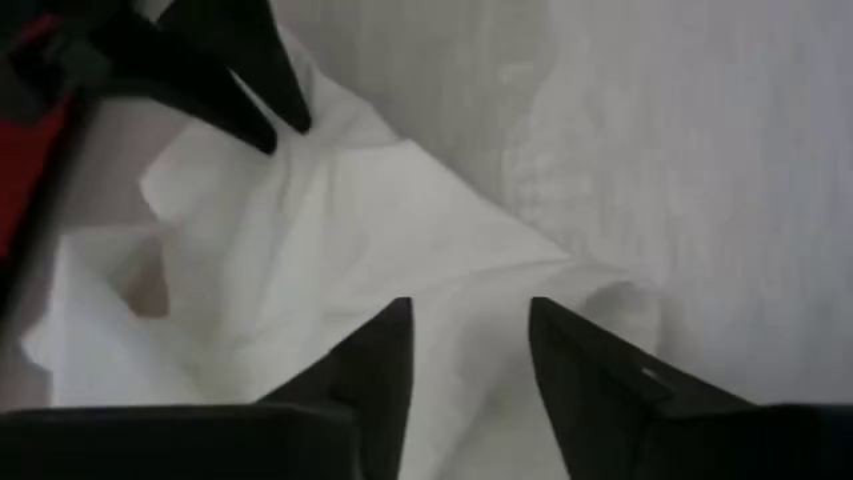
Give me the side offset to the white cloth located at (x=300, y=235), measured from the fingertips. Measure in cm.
7.8 cm to the left
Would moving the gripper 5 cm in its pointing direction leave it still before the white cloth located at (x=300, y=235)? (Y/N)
Y
